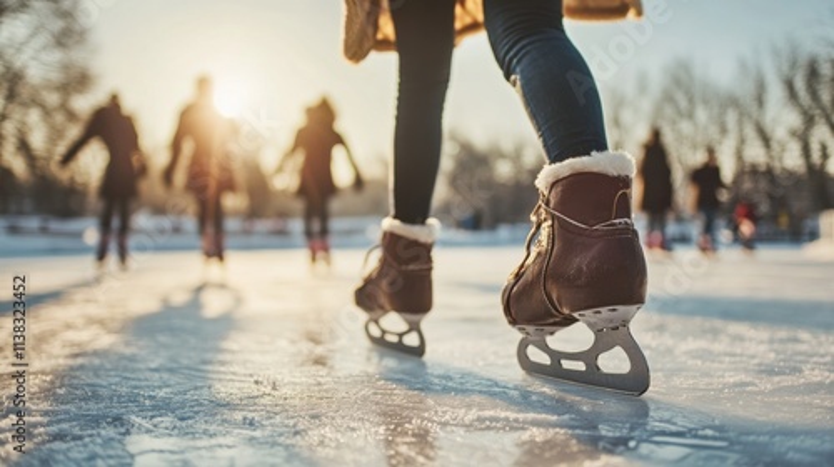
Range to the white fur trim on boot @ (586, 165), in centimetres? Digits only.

116.2

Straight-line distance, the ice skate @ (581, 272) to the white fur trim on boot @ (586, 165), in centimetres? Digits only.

13.4

